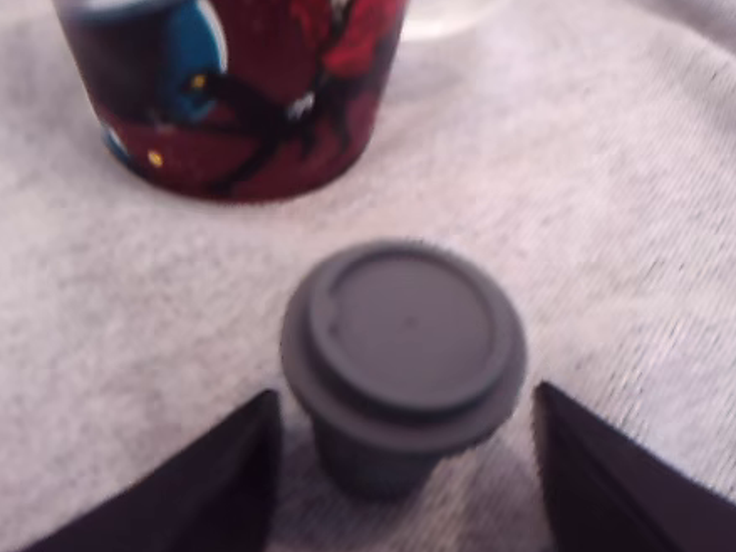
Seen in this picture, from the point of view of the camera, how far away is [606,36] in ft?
0.741

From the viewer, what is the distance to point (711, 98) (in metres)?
0.209

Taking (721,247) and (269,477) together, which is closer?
(269,477)

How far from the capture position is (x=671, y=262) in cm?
17.3

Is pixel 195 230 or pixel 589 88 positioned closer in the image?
pixel 195 230

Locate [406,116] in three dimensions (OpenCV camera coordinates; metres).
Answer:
(0.010, -0.041, 0.194)

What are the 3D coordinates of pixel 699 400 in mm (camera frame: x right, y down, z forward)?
(65, 24, 151)

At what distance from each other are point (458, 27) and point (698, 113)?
72 millimetres

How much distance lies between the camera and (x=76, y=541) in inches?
3.39

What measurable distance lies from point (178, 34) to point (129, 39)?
10 mm

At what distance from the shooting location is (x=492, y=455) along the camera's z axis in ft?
0.460

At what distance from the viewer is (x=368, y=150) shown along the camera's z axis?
18.5 cm

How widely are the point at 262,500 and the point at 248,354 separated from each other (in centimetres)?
3.5

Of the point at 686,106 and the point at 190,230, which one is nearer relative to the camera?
the point at 190,230

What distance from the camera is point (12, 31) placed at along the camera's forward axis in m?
0.197

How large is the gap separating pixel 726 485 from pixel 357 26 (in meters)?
0.109

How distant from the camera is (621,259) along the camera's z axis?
0.562 feet

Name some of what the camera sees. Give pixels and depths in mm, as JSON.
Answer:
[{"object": "cup", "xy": [245, 17], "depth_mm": 130}, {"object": "upright capsule", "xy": [404, 353], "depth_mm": 103}]
